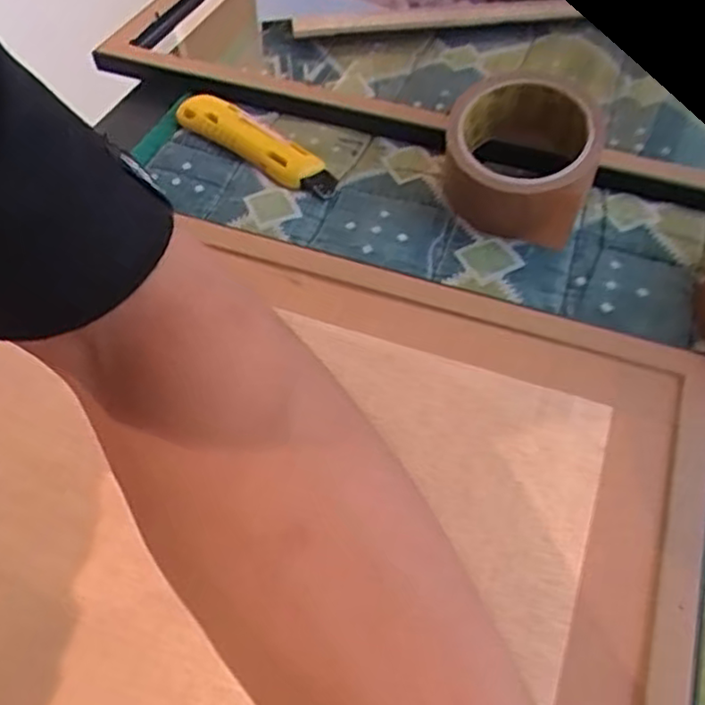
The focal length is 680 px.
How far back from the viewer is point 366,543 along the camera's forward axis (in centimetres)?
16.5

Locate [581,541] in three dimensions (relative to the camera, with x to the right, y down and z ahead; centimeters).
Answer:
(10.3, 8.5, 30.7)

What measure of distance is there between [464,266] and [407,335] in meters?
0.076

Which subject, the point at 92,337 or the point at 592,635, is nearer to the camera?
the point at 92,337

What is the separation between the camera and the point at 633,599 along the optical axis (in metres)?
0.290

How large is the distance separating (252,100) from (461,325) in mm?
282

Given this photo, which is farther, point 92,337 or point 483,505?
point 483,505

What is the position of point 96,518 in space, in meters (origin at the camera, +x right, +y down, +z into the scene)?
(-0.120, 0.078, 0.321)

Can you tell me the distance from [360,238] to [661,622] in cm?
27.2

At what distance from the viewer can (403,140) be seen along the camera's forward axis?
0.502m

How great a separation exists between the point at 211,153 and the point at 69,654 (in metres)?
0.359

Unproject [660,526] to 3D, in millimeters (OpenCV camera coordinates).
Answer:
(138, 78, 306)

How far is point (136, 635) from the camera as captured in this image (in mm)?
286

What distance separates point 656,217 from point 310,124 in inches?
10.12

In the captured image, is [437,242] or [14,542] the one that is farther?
[437,242]

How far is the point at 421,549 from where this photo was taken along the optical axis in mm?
171

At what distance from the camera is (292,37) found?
59.4 centimetres

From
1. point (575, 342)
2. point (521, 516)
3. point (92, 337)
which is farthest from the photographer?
point (575, 342)

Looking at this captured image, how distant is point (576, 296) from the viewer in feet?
1.344

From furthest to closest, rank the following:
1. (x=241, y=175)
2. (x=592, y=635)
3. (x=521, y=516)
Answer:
(x=241, y=175)
(x=521, y=516)
(x=592, y=635)

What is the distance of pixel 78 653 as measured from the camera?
280 millimetres

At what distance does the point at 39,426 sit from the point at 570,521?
0.267m

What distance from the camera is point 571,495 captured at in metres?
0.321
